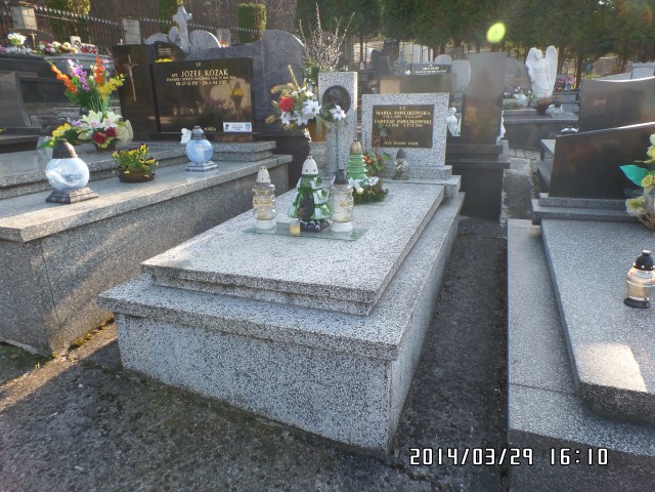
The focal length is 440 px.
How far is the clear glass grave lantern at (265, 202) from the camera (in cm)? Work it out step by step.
Edge pixels: (262, 166), (264, 230)
True size ~ 30.7 cm
Size in pixels = sqrt((264 - 262)**2 + (230 - 166)**2) = 64 px
Distance from the camera = focal length * true size / size in pixels = 440 * 30.7 / 64 = 211.1 cm
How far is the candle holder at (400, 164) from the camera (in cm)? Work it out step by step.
Edge pixels: (400, 148), (399, 179)
True size ~ 21.5 cm
Size in pixels = sqrt((400 - 399)**2 + (179 - 148)**2) = 31 px
Distance from the camera = focal length * true size / size in pixels = 440 * 21.5 / 31 = 305.2 cm
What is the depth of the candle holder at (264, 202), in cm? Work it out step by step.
Edge pixels: (262, 166), (265, 230)
True size ~ 30.7 cm
Size in pixels = sqrt((265 - 262)**2 + (230 - 166)**2) = 64 px
Distance from the camera = focal length * true size / size in pixels = 440 * 30.7 / 64 = 211.1 cm
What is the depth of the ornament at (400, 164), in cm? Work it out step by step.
Edge pixels: (401, 148), (399, 179)
True size ~ 21.5 cm
Size in pixels = sqrt((401 - 399)**2 + (179 - 148)**2) = 31 px
Distance from the camera = focal length * true size / size in pixels = 440 * 21.5 / 31 = 305.2 cm
